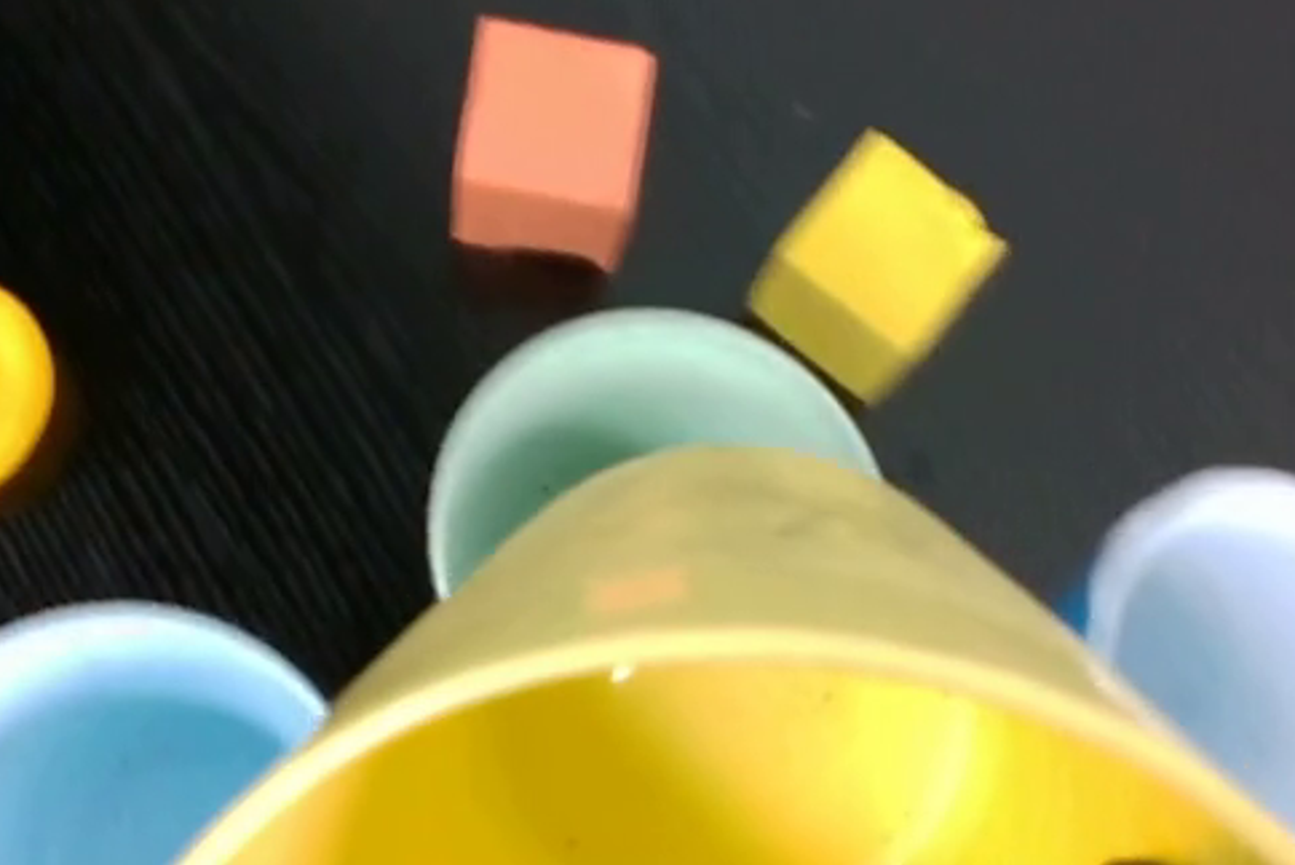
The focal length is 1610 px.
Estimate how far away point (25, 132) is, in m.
0.355
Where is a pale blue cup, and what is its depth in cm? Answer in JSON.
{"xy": [49, 772], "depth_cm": 28.5}
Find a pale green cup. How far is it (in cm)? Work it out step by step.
Pixel: (608, 389)
Edges: (435, 478), (811, 373)
Size in pixels = √((811 - 435)² + (478 - 373)²) = 390 px
Real size ≈ 7.3 cm
Distance from the camera = focal length · real size / size in pixels = 1610 · 7.3 / 390 = 30.1 cm
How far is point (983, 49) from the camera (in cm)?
38.0
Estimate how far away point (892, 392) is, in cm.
36.4
